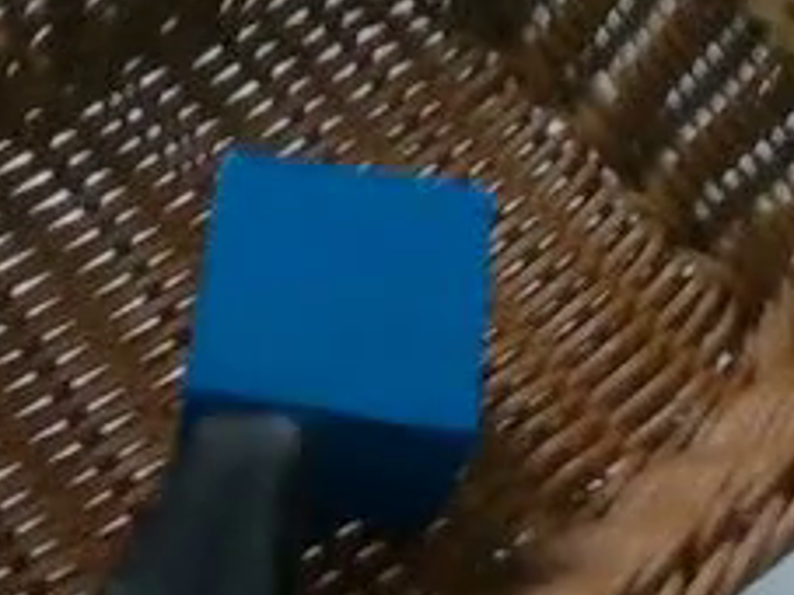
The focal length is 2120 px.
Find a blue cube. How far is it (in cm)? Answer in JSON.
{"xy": [351, 274], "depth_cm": 38.0}
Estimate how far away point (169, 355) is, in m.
0.481
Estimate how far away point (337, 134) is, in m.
0.516
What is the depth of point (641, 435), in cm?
46.7
